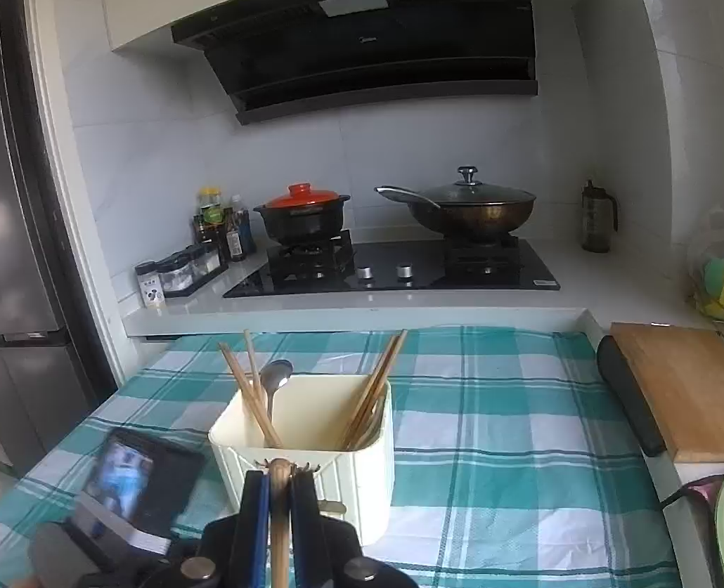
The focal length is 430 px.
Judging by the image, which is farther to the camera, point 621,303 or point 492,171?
point 492,171

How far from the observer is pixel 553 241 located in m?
1.195

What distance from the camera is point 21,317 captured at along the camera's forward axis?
952 mm

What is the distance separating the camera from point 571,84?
1.071 metres

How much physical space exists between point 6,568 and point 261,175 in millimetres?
1268

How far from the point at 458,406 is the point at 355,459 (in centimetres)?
28.4

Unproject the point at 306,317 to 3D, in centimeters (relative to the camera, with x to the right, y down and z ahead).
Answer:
(-11.0, 4.7, 84.5)

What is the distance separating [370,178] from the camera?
1298 millimetres

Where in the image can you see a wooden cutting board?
[695, 392]

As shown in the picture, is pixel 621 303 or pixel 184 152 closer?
pixel 621 303

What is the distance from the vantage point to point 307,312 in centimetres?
84.4

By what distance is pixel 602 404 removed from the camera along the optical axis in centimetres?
54.0

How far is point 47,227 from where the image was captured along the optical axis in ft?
2.667

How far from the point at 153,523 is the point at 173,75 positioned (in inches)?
54.75

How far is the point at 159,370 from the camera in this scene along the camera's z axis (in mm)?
765

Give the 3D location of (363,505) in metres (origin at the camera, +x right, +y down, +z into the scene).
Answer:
(0.006, 0.184, 0.348)

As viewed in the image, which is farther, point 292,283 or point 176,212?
point 176,212

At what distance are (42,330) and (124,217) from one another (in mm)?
398
